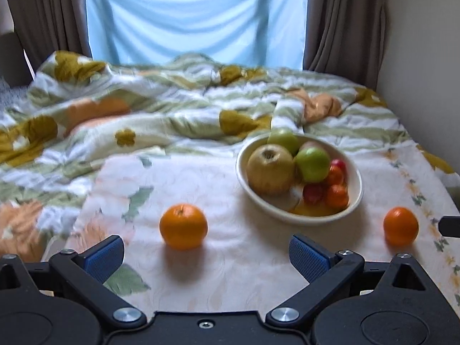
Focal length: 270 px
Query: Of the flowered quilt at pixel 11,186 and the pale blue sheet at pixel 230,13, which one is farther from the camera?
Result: pale blue sheet
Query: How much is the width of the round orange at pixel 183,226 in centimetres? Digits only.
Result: 5.6
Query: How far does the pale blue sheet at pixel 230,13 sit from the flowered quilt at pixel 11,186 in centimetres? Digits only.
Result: 137.6
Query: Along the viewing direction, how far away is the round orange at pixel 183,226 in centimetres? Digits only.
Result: 30.1
